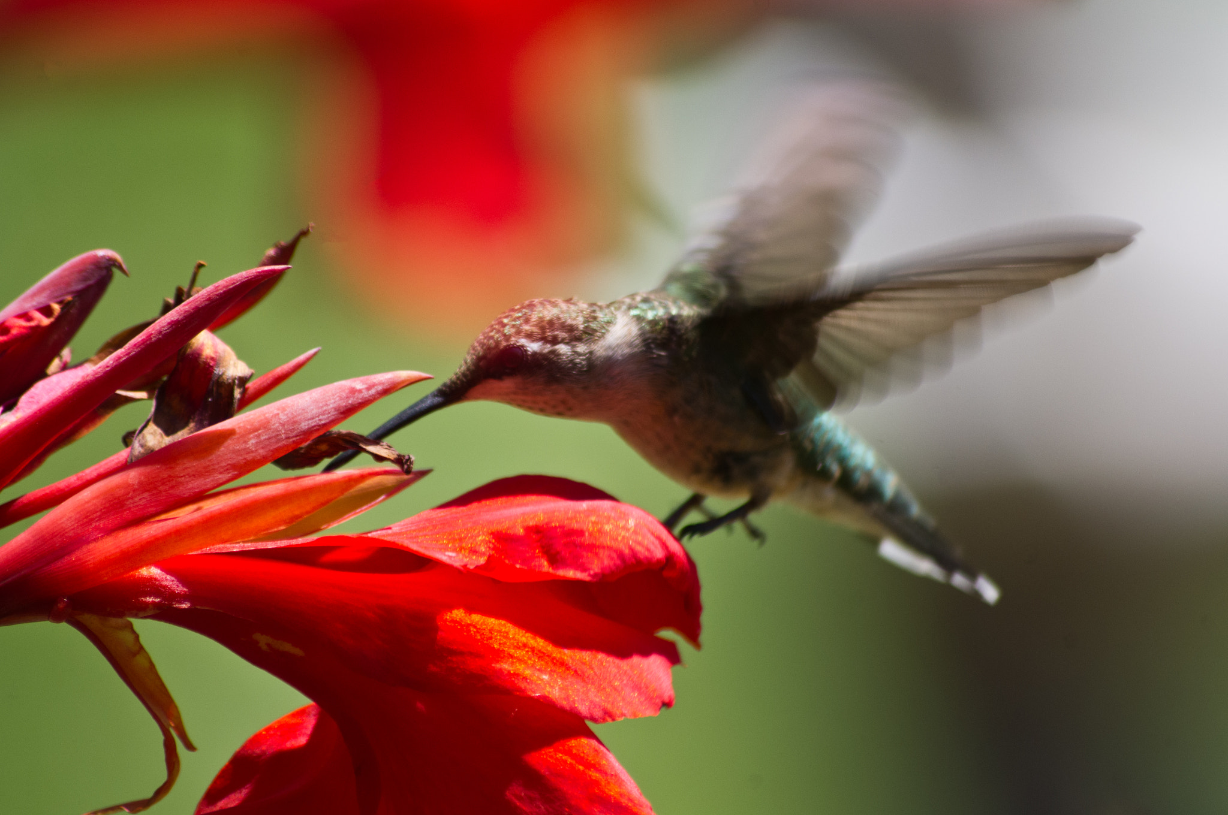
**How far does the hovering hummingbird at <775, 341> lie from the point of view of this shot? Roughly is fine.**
6 inches

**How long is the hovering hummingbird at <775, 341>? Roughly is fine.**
3 inches

